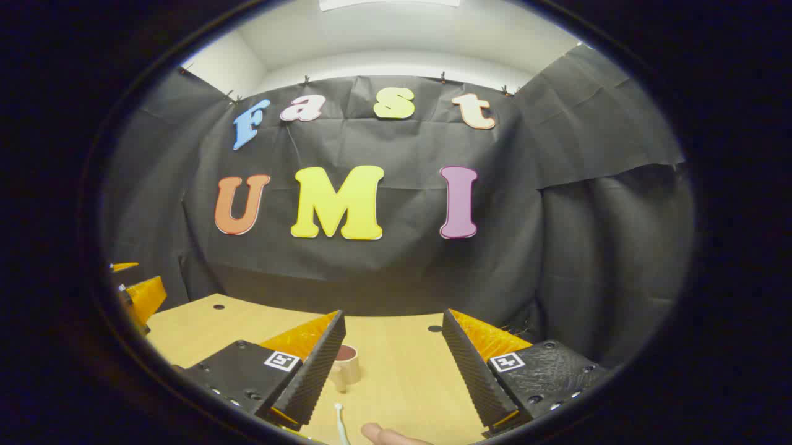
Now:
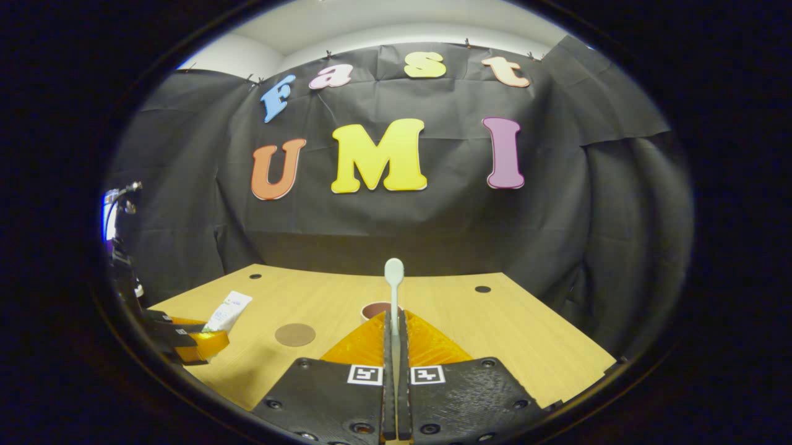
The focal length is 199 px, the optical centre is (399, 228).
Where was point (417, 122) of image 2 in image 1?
[378, 170]
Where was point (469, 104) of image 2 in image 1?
[430, 150]
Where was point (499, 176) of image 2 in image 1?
[452, 226]
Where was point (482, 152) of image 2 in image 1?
[437, 203]
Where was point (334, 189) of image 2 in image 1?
[294, 233]
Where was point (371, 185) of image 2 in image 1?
[329, 232]
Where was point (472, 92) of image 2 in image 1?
[435, 136]
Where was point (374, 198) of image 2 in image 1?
[331, 245]
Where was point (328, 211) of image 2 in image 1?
[287, 253]
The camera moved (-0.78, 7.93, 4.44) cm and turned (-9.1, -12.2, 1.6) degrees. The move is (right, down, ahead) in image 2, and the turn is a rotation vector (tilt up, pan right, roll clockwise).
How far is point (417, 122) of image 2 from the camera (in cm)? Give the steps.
In image 1: (378, 170)
Lens distortion: too large to triangulate
Estimated depth: about 66.0 cm
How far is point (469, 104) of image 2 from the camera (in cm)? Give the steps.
In image 1: (430, 150)
Lens distortion: too large to triangulate
Estimated depth: about 62.3 cm
